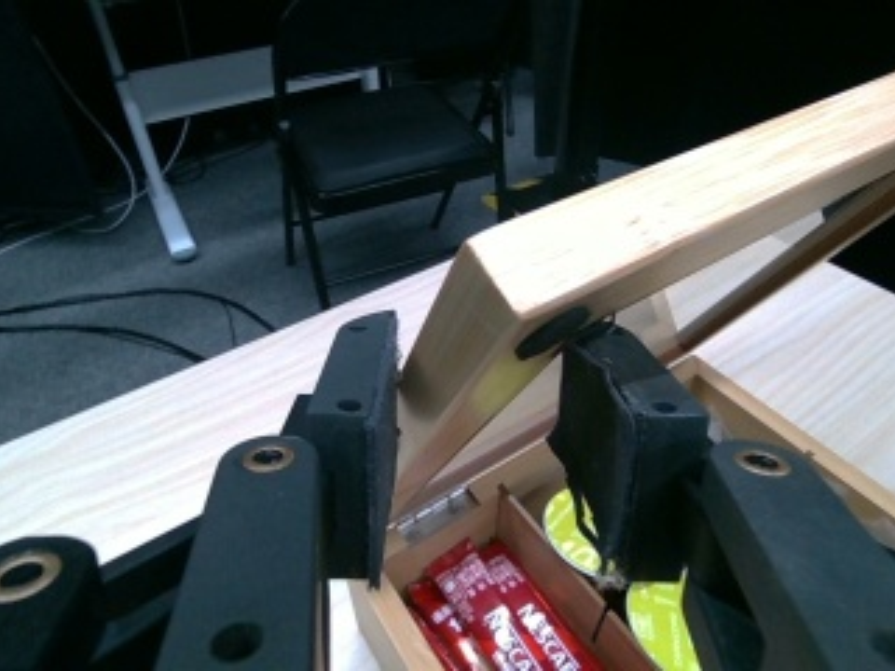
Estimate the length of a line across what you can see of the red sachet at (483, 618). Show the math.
True size ~ 1.9 cm
Edge pixels: (468, 629), (504, 604)
Apparent size = sqrt((504 - 468)**2 + (629 - 604)**2) = 44 px
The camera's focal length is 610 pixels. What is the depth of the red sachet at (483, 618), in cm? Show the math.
Distance from the camera = focal length * true size / apparent size = 610 * 1.9 / 44 = 26.3 cm
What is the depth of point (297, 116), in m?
1.339
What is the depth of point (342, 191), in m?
1.146
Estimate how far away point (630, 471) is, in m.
0.075
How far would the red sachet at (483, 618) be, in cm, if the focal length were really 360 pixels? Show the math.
Distance from the camera = focal length * true size / apparent size = 360 * 1.9 / 44 = 15.5 cm
